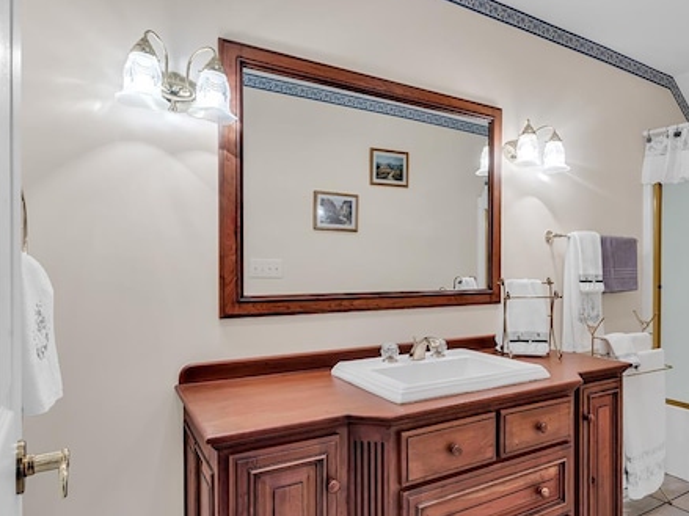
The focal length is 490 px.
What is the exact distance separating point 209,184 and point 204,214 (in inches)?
4.0

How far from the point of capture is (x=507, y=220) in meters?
2.29

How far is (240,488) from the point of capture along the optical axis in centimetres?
122

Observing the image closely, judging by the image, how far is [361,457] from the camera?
53.1 inches

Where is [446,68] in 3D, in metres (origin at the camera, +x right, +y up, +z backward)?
(0.45, 0.83, -2.16)

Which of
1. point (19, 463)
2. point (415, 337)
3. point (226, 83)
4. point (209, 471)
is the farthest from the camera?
point (415, 337)

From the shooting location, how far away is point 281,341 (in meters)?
1.82

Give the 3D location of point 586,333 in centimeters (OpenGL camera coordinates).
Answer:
(123, -38, -237)

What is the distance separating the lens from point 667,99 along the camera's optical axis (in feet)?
9.70

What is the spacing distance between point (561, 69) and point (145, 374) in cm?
236

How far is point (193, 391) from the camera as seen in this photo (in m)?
1.61

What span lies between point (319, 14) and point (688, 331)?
2.67 m

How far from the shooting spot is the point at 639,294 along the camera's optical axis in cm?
284

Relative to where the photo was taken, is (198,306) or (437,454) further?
(198,306)

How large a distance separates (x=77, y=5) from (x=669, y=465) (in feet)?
11.7

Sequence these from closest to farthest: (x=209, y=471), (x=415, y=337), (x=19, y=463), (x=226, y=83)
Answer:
(x=19, y=463), (x=209, y=471), (x=226, y=83), (x=415, y=337)

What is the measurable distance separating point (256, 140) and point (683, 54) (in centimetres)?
250

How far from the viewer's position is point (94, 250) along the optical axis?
1.58 meters

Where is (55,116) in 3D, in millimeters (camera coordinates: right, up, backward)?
(-816, 399, -1550)

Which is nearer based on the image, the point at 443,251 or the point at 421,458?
the point at 421,458

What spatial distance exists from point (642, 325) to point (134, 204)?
2770 millimetres

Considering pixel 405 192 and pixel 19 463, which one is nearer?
pixel 19 463

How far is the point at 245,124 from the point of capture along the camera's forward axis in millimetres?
1798
